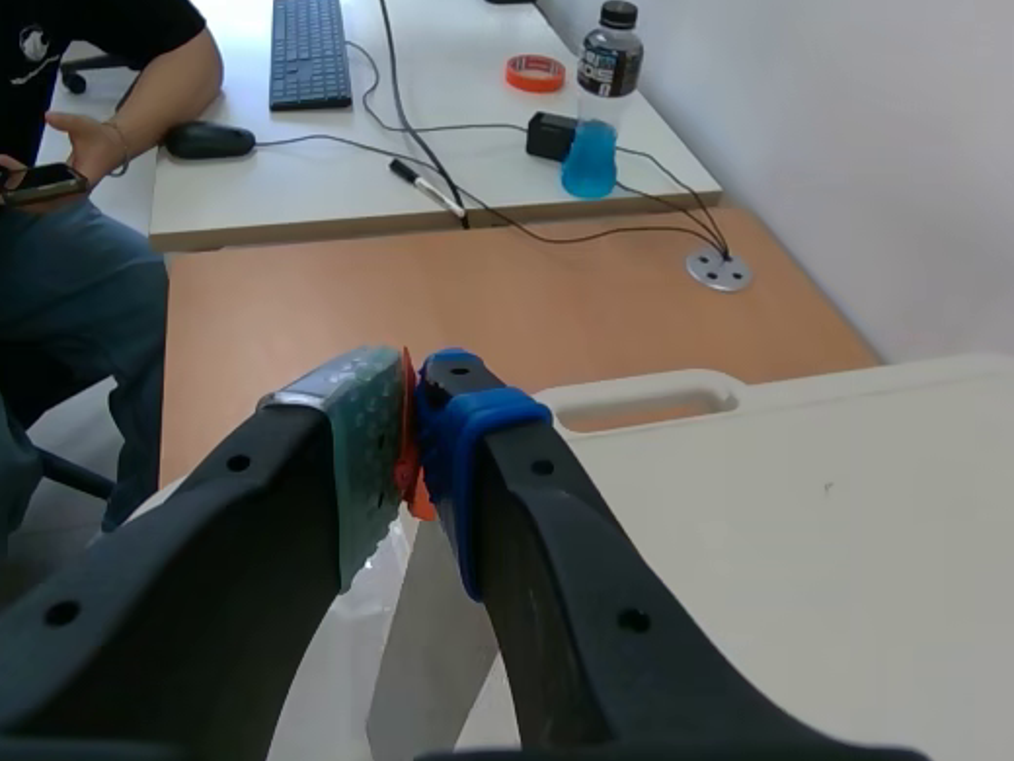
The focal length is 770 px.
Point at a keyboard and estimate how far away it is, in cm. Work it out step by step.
Pixel: (309, 32)
Edges: (271, 53), (346, 49)
Size in the image = √((346 - 271)² + (53 - 49)²) = 75 px
Actual size ≈ 11.2 cm
Distance = focal length · actual size / size in the image = 770 · 11.2 / 75 = 115.0 cm
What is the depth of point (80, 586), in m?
0.066
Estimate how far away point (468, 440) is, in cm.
10.2
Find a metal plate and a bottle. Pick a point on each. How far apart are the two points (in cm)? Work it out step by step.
Metal plate: at (730, 276), depth ≈ 85.1 cm
Bottle: at (613, 57), depth ≈ 80.8 cm
Gap in the image plane ≈ 26.6 cm
Depth gap = 85.1 - 80.8 = 4.3 cm
Distance = √(gap in the image plane² + depth gap²) = √(26.6² + 4.3²) = 26.9 cm
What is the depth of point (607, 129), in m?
0.895
